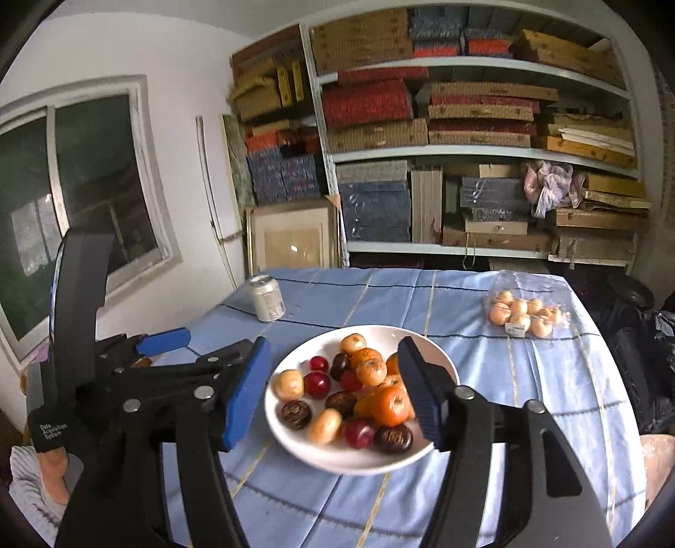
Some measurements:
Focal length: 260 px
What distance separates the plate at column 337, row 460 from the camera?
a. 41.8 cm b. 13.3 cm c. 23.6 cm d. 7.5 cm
c.
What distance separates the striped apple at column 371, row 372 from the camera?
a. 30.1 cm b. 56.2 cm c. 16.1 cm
a.
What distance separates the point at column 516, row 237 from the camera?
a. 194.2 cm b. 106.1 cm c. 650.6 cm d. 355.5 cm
b.
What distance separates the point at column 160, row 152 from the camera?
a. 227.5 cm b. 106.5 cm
b.
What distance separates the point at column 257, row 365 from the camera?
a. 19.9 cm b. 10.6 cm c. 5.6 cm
b.
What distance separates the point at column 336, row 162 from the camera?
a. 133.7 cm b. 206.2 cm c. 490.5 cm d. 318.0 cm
a.
